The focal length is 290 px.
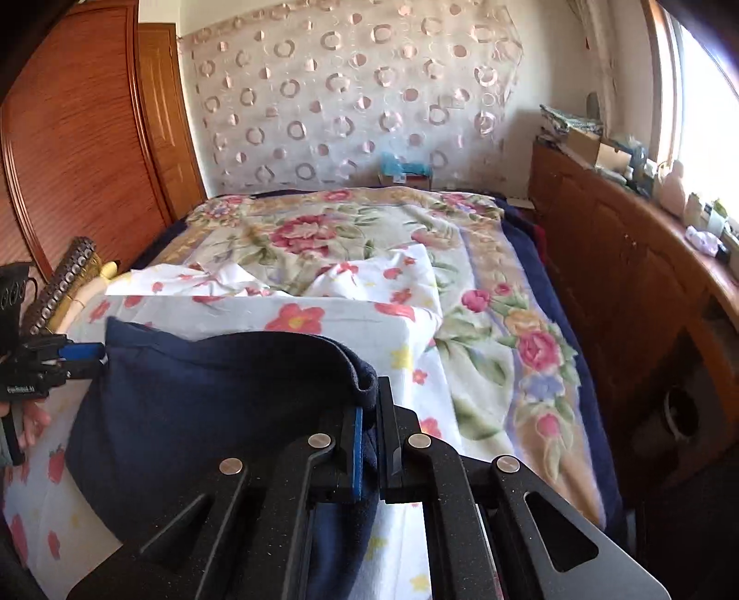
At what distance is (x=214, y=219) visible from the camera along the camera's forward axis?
1188 millimetres

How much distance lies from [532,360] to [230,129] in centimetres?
222.4

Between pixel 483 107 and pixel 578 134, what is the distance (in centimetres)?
64.0

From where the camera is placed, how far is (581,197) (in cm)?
99.2

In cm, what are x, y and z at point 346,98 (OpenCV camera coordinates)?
(-12.5, -135.9, 144.9)

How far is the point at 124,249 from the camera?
0.881 m

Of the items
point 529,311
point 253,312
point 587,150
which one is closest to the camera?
point 253,312

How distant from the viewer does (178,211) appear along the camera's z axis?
1.188 m

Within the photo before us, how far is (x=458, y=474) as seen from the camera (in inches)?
2.61

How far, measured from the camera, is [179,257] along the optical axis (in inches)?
38.72

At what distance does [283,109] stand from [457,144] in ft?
3.788

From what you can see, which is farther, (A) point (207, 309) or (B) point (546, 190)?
(B) point (546, 190)

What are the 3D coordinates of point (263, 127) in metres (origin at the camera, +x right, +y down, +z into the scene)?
(-0.703, -1.294, 1.608)

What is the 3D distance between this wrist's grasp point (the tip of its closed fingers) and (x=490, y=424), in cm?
42.6

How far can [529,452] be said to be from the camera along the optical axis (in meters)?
0.413

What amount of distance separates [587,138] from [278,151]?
6.193 feet

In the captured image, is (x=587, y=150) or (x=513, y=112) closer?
(x=587, y=150)

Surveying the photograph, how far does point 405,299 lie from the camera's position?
0.739 metres

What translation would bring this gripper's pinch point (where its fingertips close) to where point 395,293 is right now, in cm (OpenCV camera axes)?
(7.6, -9.5, 63.2)

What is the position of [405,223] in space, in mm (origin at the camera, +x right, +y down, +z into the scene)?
(148, -347, 1056)

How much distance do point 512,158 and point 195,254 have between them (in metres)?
1.871

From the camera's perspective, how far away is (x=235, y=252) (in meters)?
0.982

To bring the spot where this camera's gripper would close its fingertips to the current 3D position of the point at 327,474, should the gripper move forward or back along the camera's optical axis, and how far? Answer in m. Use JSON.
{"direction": "back", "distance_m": 0.057}

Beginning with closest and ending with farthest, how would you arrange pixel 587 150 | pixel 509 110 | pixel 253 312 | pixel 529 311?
1. pixel 253 312
2. pixel 529 311
3. pixel 587 150
4. pixel 509 110

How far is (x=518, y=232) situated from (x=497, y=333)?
1.918 ft

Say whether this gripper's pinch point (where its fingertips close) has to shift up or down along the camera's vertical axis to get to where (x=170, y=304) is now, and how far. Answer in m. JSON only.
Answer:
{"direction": "up", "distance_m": 0.054}

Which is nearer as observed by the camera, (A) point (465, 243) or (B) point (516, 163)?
(A) point (465, 243)
